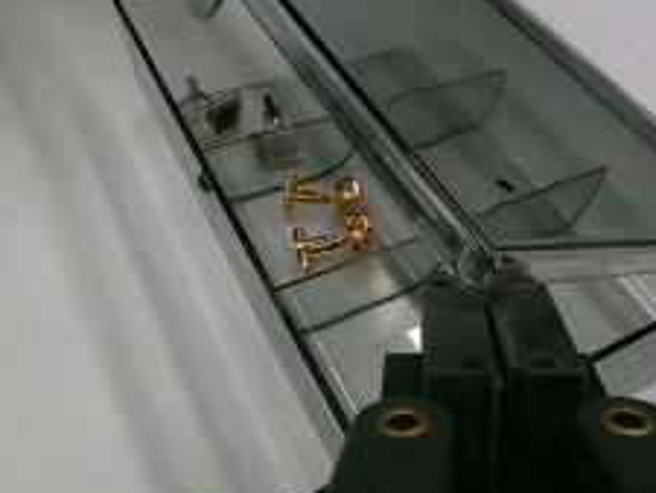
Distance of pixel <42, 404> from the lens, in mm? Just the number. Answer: 174
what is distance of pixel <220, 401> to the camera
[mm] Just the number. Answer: 174
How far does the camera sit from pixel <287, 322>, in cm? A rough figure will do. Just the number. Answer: 14
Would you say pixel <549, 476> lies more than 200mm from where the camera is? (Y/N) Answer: N
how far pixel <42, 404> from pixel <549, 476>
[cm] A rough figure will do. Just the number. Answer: 14
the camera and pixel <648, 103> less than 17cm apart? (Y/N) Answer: N
